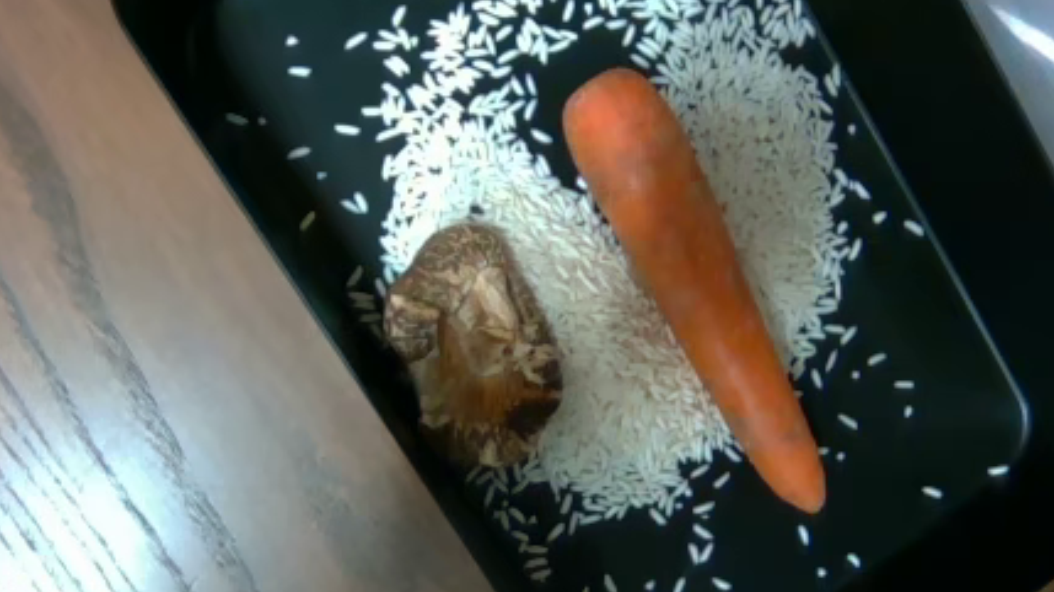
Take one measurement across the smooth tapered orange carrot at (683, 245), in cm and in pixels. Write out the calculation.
Actual size ≈ 13.6 cm
Opposite edges: (592, 79), (823, 501)
Size in the image = √((823 - 592)² + (501 - 79)²) = 481 px
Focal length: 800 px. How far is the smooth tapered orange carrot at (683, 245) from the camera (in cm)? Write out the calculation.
Distance = focal length × actual size / size in the image = 800 × 13.6 / 481 = 22.6 cm
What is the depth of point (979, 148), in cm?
22.6
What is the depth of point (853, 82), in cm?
24.5
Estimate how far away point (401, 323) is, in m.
0.21
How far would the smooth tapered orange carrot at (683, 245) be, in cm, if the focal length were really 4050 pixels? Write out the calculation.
Distance = focal length × actual size / size in the image = 4050 × 13.6 / 481 = 114.5 cm
